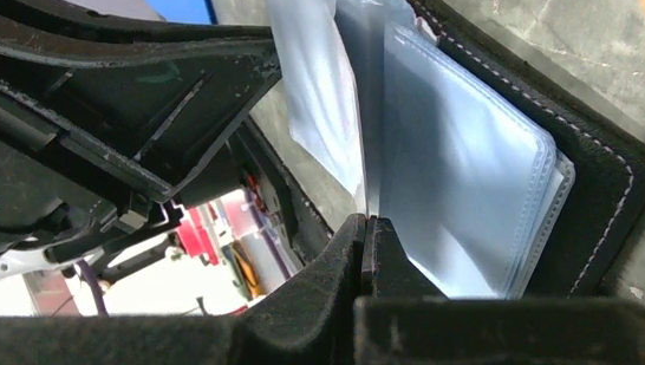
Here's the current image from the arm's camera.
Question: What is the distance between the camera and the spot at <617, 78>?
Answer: 8.4 cm

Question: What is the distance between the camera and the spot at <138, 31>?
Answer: 22.3 cm

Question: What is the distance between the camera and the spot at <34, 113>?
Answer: 19.8 cm

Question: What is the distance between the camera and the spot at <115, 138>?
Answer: 21.7 cm

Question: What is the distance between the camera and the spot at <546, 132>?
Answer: 9.7 cm

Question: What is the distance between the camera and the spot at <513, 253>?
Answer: 11.7 cm

